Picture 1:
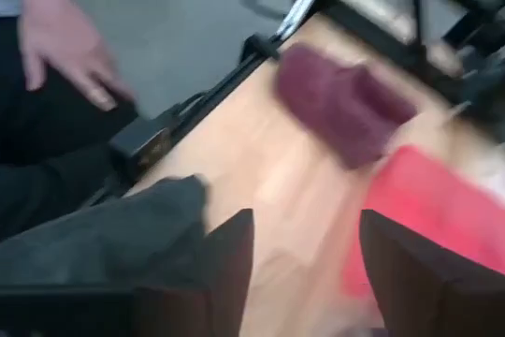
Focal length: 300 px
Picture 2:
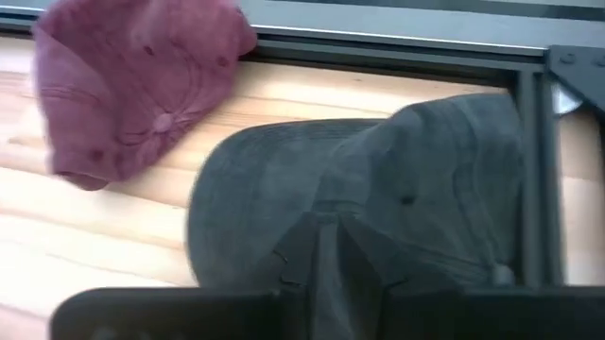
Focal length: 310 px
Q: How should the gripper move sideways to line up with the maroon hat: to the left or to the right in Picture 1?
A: right
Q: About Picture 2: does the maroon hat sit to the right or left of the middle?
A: left
